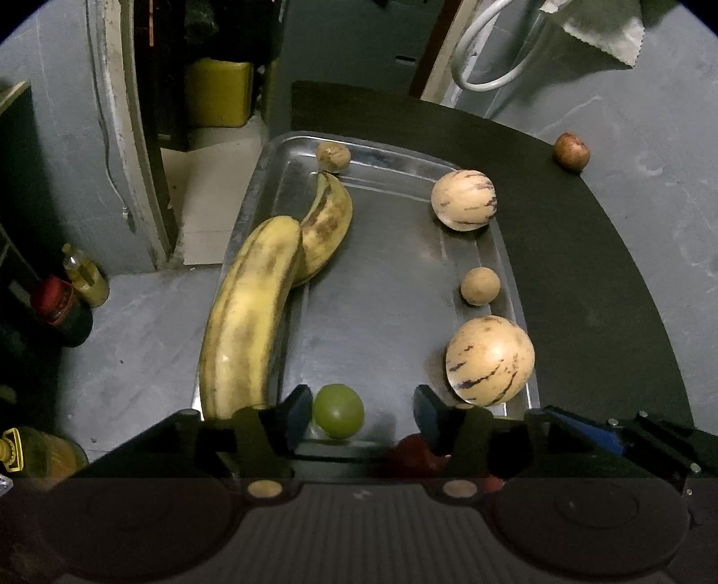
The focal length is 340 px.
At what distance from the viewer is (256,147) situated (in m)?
1.349

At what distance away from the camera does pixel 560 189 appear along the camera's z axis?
0.389 meters

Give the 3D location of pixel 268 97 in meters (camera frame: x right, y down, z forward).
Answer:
(-0.342, -0.762, 0.985)

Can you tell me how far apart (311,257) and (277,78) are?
99.5 centimetres

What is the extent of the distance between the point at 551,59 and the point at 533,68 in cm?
5.6

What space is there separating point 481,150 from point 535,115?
0.324 m

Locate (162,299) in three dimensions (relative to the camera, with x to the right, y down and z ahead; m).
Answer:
(-0.645, -0.034, 0.931)

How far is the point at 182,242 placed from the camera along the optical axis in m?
1.031

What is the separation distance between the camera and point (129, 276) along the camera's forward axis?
93.0 cm

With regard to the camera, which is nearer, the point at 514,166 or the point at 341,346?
the point at 341,346

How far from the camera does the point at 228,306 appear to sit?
0.440ft

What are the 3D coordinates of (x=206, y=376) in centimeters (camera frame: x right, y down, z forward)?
(-6.6, 2.8, 12.7)

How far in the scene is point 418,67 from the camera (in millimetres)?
675

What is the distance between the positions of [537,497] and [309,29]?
109.6 cm

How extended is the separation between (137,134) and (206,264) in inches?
20.29

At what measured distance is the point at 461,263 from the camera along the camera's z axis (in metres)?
0.255

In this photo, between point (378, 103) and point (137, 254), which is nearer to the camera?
point (378, 103)

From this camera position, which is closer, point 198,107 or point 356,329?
point 356,329

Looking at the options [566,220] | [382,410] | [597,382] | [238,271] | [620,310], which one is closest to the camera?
[238,271]

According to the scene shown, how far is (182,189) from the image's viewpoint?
1138 mm

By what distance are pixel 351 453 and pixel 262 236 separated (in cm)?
11.9

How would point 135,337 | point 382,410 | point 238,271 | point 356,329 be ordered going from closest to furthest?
point 238,271 < point 382,410 < point 356,329 < point 135,337

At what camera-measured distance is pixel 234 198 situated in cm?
117.3
